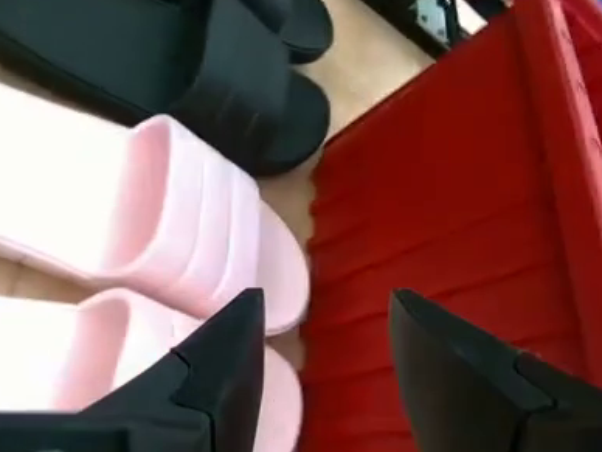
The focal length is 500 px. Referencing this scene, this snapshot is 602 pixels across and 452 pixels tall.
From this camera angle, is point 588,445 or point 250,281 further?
point 250,281

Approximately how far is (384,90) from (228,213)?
31.3 cm

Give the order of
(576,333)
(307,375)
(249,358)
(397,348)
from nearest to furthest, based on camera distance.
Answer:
(249,358), (397,348), (576,333), (307,375)

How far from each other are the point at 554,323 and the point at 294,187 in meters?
0.220

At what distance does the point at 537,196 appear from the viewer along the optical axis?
23.5 centimetres

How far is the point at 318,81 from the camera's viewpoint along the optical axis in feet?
1.494

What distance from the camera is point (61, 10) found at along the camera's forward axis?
0.280m

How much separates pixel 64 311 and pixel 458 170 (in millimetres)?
214

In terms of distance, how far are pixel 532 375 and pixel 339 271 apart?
265 mm

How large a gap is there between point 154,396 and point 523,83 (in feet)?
0.849

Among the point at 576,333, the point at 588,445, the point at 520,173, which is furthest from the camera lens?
the point at 520,173

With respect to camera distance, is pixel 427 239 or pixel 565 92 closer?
pixel 565 92

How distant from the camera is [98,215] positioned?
24.8 centimetres

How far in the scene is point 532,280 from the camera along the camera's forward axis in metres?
0.223

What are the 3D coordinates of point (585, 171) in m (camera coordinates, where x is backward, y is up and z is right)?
(-0.209, 0.022, 0.115)

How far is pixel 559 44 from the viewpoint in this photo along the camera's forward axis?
243 mm

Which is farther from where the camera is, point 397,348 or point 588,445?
point 397,348

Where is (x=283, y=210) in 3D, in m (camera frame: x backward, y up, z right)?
(-0.372, 0.012, -0.014)

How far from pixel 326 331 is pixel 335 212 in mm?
86

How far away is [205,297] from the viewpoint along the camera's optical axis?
0.247m

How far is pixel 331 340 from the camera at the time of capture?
314 mm

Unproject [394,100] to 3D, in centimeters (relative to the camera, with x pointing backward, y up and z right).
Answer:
(-35.1, 8.7, 6.4)

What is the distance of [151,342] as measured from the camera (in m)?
0.207
